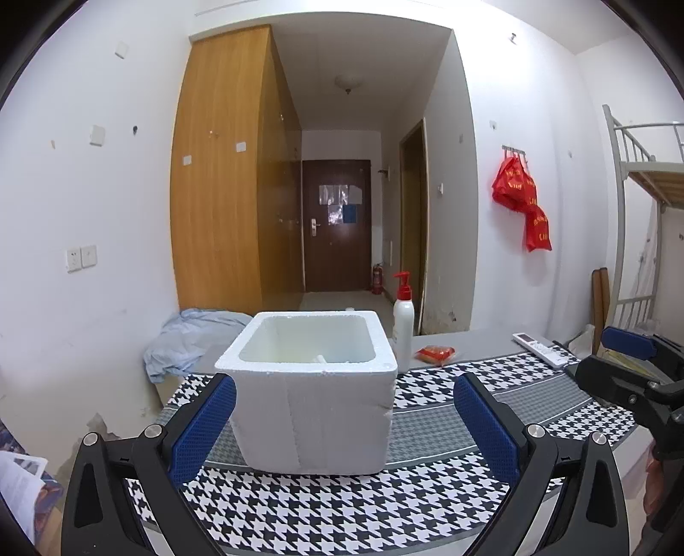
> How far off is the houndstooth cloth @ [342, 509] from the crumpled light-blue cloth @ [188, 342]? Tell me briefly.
Somewhere around 1.224m.
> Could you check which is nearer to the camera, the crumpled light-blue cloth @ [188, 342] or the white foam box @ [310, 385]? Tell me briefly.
The nearer one is the white foam box.
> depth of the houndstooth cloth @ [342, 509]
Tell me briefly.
Somewhere near 0.224m.
